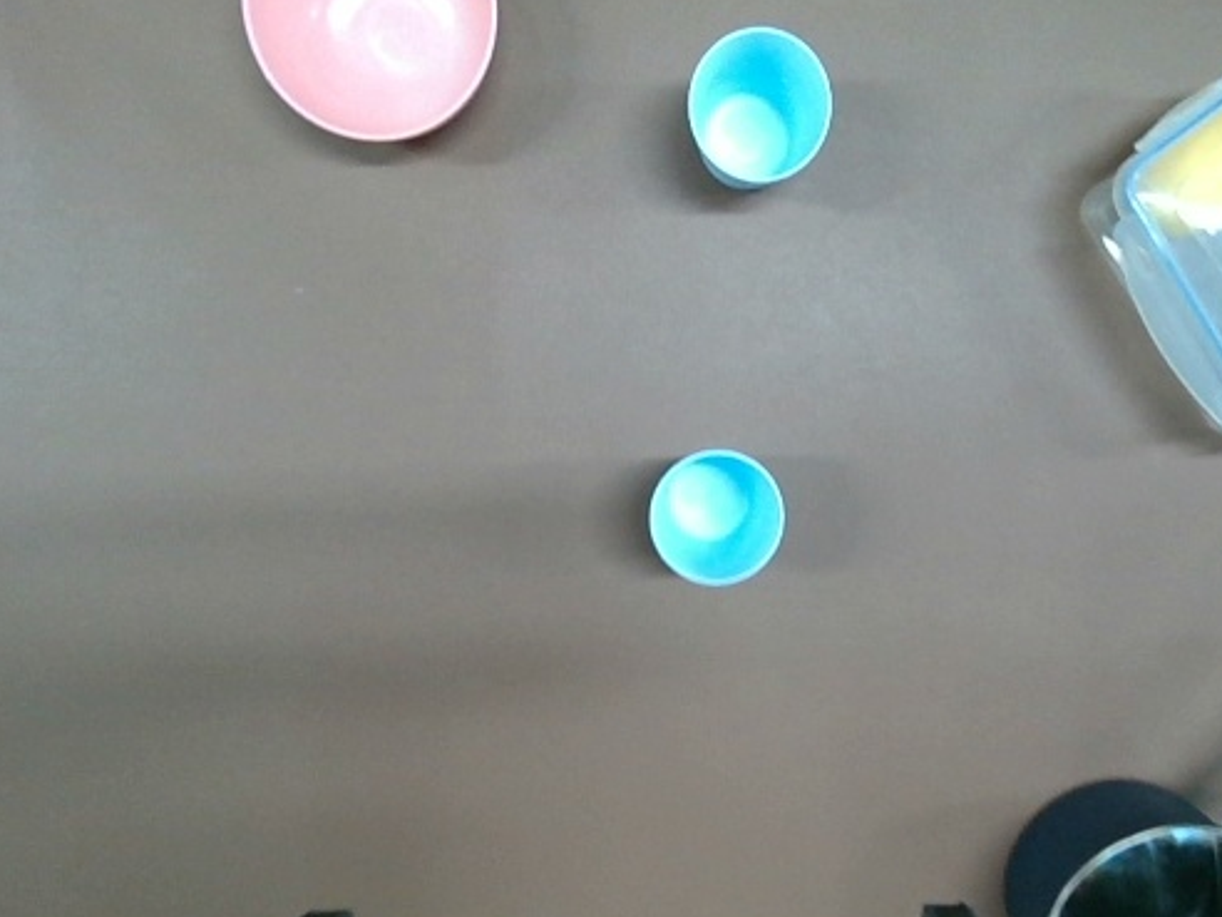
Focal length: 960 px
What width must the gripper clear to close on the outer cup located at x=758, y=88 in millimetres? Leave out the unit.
80
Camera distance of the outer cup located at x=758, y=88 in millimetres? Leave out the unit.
558
